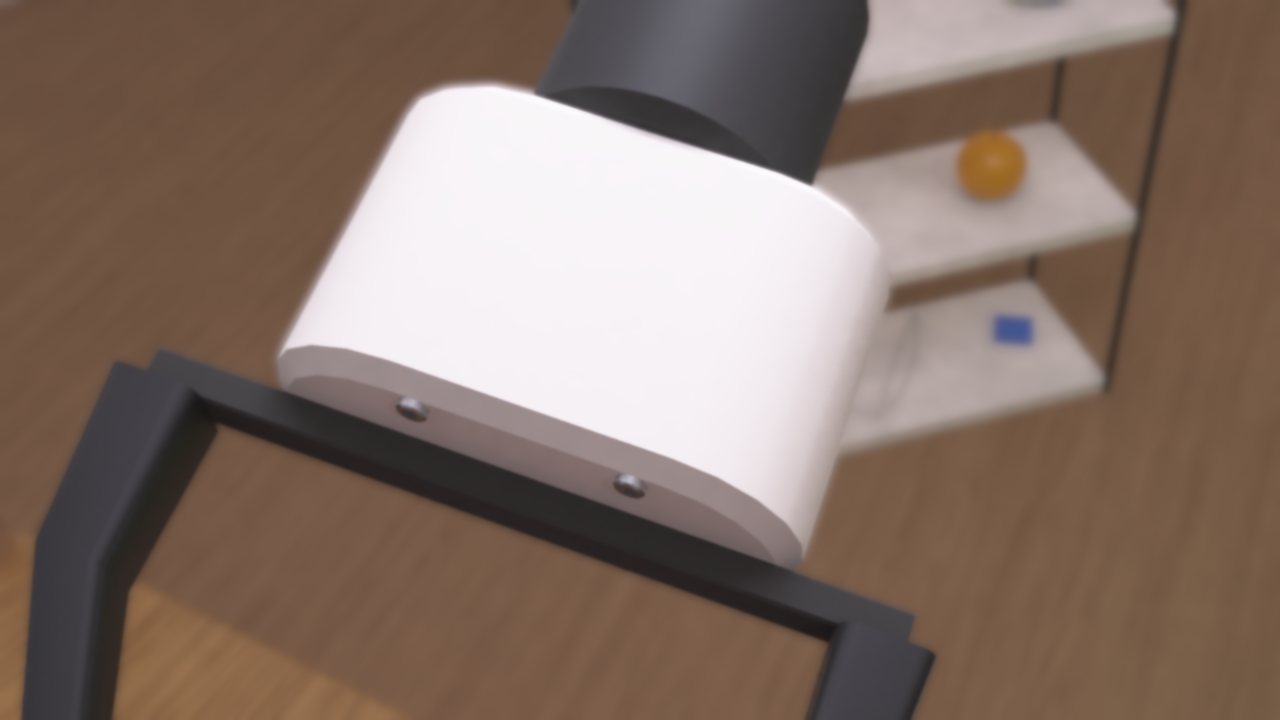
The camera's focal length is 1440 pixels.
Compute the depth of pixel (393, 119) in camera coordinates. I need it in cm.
233.7
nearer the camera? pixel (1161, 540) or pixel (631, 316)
pixel (631, 316)
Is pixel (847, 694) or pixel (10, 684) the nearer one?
pixel (847, 694)
